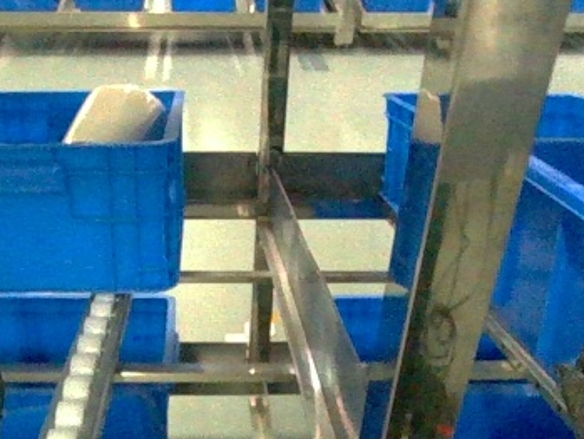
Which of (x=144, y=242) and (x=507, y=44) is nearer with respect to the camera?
(x=507, y=44)

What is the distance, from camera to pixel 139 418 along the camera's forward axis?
94.3cm

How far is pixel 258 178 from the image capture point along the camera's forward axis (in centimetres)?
112.5

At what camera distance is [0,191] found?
64.7 cm

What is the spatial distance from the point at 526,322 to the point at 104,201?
1.375 feet

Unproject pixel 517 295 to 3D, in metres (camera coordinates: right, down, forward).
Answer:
(0.211, 0.072, 0.654)

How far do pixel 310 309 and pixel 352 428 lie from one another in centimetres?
18.1

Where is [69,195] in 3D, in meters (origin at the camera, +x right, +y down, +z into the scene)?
(-0.222, -0.024, 0.659)

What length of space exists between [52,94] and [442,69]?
2.944 feet

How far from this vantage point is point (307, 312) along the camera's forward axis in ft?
2.314

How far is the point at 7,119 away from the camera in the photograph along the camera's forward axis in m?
1.044

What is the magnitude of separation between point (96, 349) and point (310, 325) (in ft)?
0.698

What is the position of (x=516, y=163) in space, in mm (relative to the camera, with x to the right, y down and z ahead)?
(92, -23, 287)

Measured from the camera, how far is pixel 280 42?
1002mm

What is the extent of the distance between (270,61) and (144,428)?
568 mm

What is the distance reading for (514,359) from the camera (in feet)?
2.198

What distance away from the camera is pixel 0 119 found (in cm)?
104.2

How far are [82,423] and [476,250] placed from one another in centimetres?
36.3

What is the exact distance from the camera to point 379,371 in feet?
1.237
